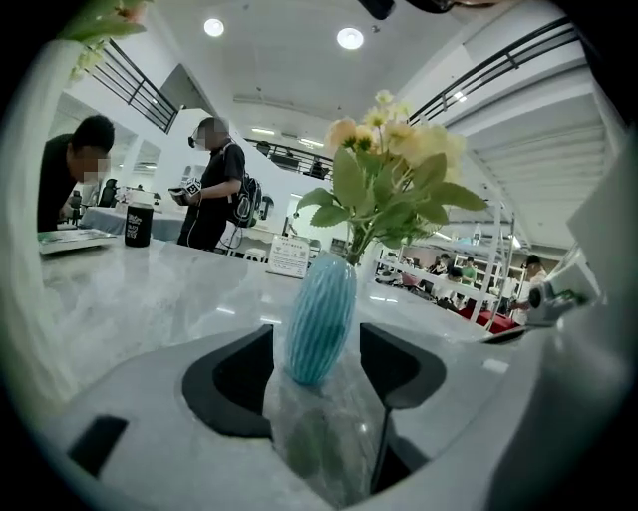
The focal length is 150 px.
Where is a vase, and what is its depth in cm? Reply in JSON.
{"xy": [322, 318], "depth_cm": 10.5}
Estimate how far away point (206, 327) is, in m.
0.148
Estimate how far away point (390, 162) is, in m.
0.122
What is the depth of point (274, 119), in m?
5.586
